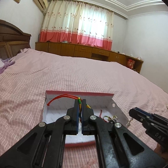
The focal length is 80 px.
> Which is the more faraway one, the pink striped bedspread at (68,72) or pixel (77,49)?
Measured from the camera, the farther of the pink striped bedspread at (68,72) and pixel (77,49) is pixel (77,49).
> From this vantage point, how far off is pixel (43,63)? [m]
Pixel (43,63) sits 0.72 m from the camera.
> From where this photo was taken, how far away is pixel (129,33)? [m]
From where the picture was taken, pixel (129,33) is about 2.11 m away.
> distance from camera to pixel (28,78)? [m]
In camera coordinates, pixel (28,78) has a depth of 0.43 m.
> Depth estimate for pixel (128,37), please. [m]
The scene depth at pixel (128,37) is 2.22 m.
